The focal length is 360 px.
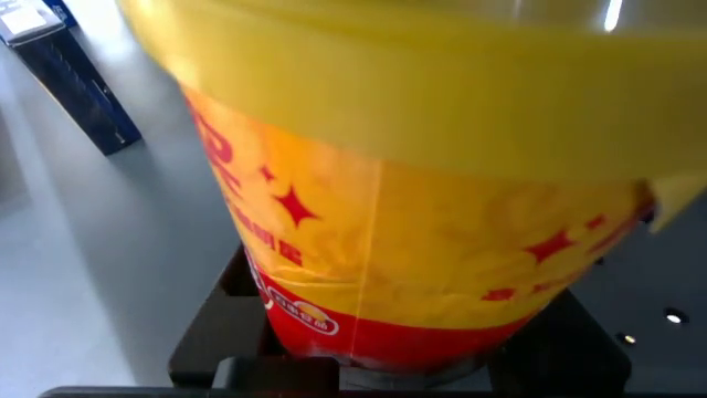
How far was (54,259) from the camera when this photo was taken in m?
0.280

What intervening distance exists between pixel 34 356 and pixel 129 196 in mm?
127

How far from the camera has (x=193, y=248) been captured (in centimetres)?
27.0

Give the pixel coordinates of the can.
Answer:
[420,221]

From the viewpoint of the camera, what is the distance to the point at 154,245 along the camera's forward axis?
0.277 meters

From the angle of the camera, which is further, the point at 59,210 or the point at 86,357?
the point at 59,210

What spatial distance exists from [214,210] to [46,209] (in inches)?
6.25

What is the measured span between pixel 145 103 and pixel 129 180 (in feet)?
0.293

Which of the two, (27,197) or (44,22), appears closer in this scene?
(44,22)

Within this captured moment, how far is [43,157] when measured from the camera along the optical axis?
0.334 metres

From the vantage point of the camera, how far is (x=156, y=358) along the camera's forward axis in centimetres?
23.0

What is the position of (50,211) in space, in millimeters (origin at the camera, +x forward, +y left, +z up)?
(305, 257, -11)

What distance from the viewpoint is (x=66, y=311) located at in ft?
0.833

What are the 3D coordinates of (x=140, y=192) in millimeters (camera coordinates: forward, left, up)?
(302, 177, 5)

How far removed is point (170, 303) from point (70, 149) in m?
0.202

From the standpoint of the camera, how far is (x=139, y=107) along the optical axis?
13.85 inches

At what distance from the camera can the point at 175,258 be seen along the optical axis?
269mm
